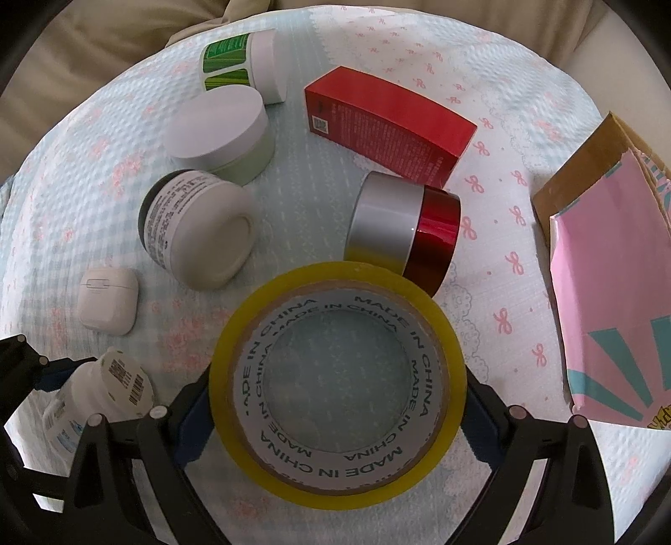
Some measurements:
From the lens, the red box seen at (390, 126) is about 12 cm away.
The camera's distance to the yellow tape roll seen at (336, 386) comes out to 12 cm.
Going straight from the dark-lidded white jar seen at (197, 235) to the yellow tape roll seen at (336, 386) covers 9 cm.
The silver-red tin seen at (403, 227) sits 8 cm from the camera.
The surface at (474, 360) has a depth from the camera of 12 cm.
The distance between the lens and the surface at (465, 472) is 10 cm.
